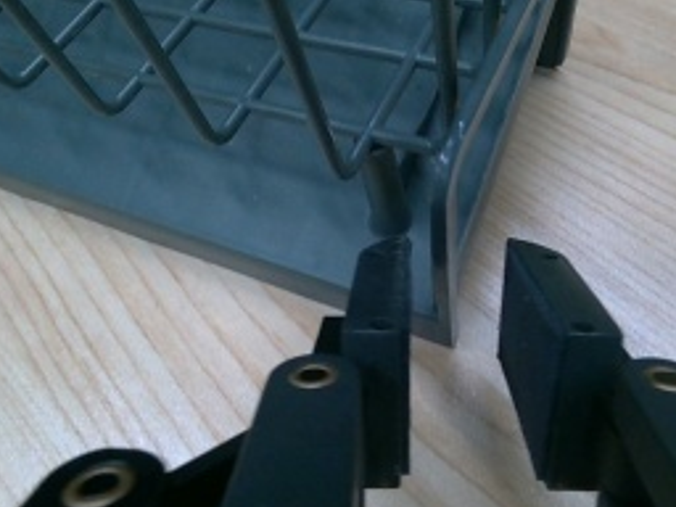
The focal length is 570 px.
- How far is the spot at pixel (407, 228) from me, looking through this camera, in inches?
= 5.2
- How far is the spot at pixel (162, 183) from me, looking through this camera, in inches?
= 6.4
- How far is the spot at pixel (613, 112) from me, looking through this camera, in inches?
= 6.0
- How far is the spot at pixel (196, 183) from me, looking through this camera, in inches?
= 6.2
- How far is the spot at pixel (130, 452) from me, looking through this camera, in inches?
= 2.6
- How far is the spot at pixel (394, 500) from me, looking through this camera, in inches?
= 4.5
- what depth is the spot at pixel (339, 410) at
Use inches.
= 2.5
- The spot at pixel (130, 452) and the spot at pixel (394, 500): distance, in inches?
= 2.6
